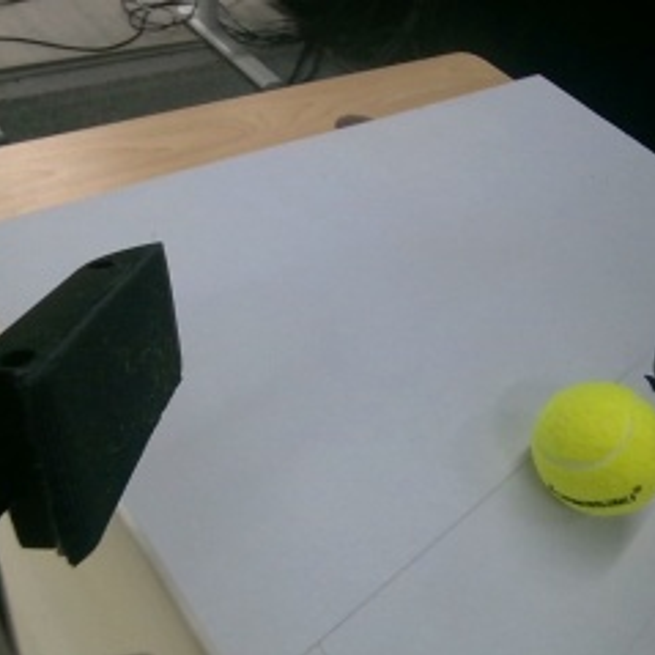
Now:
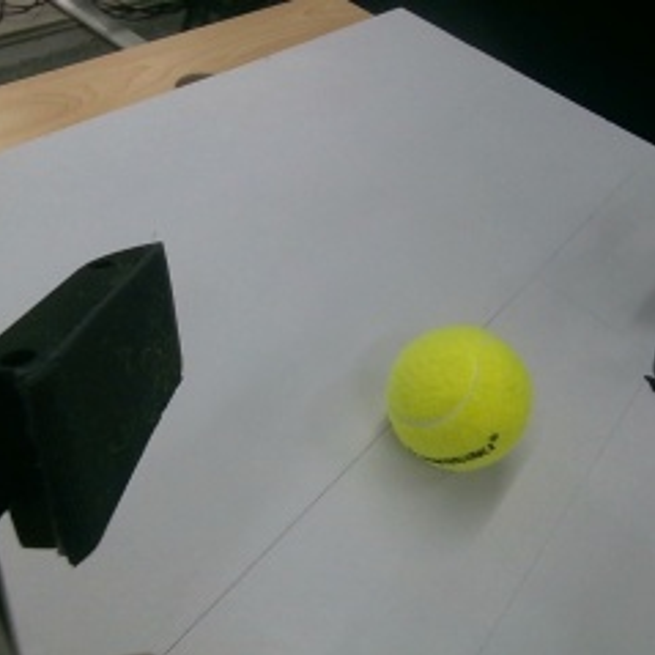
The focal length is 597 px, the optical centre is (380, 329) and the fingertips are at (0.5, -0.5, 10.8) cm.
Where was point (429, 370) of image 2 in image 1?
[585, 418]
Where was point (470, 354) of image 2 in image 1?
[624, 410]
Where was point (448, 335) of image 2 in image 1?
[602, 390]
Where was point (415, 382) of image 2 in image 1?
[569, 427]
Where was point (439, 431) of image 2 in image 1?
[588, 475]
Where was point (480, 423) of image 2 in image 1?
[628, 474]
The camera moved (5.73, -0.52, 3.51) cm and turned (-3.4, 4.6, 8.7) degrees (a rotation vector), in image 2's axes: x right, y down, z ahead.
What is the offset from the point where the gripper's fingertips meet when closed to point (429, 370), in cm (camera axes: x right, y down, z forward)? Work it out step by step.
In image 1: (585, 418)
Lens distortion: small
With the camera's turn undone = (585, 418) rotated by (3.4, -4.6, -8.7) degrees = (540, 353)
Shift in x = 540 - 429 = 111 px
Pixels from centre = 540 - 380 = 160 px
Depth = (focal length × move right - pixels from centre × move ahead) / shift = (597 × 5.73 - 160 × 3.51) / 111 = (3420.81 - 561.6) / 111 = 2859.21 / 111 = 25.8 cm
Right of the camera = (x - centre x) × depth / focal length = (429 - 380) × 25.8 / 597 = 2.1 cm
Down from the camera = (y - centre y) × depth / focal length = (370 - 329) × 25.8 / 597 = 1.8 cm
Offset = (right, down, depth) - fingertips = (2.1, 1.8, 25.8) - (0.5, -0.5, 10.8) = (1.6, 2.3, 15.0) cm
If I closed now, would that point be between the fingertips? no
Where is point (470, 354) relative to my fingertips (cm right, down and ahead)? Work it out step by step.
In image 1: (624, 410)
Lens distortion: small
With the camera's turn undone = (624, 410) rotated by (3.4, -4.6, -8.7) degrees = (575, 340)
Shift in x = 575 - 470 = 105 px
Pixels from centre = 575 - 380 = 195 px
Depth = (focal length × move right - pixels from centre × move ahead) / shift = (597 × 5.73 - 195 × 3.51) / 105 = (3420.81 - 684.45) / 105 = 2736.36 / 105 = 26.1 cm
Right of the camera = (x - centre x) × depth / focal length = (470 - 380) × 26.1 / 597 = 3.9 cm
Down from the camera = (y - centre y) × depth / focal length = (354 - 329) × 26.1 / 597 = 1.1 cm
Offset = (right, down, depth) - fingertips = (3.9, 1.1, 26.1) - (0.5, -0.5, 10.8) = (3.4, 1.6, 15.3) cm
If I closed now, would that point be between the fingertips? no
